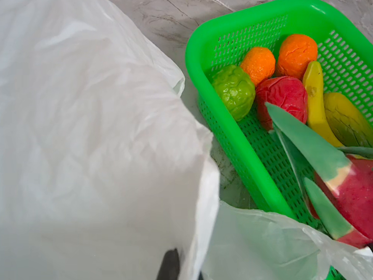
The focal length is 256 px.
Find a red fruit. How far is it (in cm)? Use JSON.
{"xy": [283, 96], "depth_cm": 33.0}
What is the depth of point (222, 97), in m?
0.317
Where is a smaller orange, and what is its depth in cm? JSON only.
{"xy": [258, 65], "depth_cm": 36.2}
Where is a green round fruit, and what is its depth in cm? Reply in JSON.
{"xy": [233, 92], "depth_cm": 31.7}
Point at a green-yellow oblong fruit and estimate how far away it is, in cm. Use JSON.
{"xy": [348, 121], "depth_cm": 35.4}
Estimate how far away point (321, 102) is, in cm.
36.1
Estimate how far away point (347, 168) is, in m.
0.235
